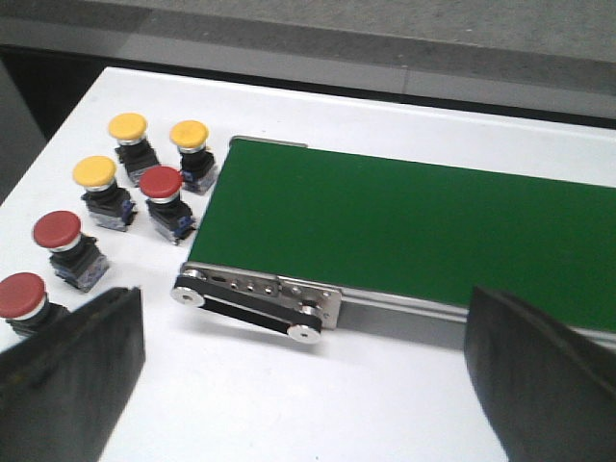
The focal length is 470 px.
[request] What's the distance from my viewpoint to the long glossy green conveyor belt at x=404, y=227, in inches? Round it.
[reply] Roughly 16in.
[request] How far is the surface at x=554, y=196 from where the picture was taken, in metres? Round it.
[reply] Close to 0.43m.
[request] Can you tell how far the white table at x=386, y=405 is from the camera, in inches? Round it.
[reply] It's about 15in away.
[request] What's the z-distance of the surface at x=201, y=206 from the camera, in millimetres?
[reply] That's 505mm.
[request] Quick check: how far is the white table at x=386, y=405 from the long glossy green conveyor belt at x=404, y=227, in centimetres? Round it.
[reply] Around 15cm, point to point.
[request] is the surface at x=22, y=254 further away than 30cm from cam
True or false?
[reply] True
